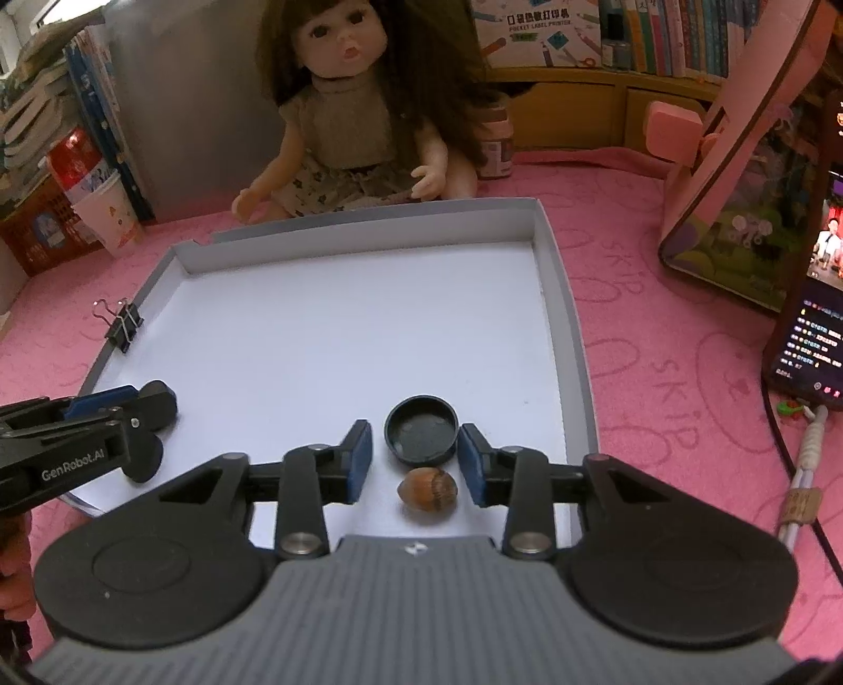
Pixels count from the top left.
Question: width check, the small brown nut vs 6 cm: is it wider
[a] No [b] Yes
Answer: [a]

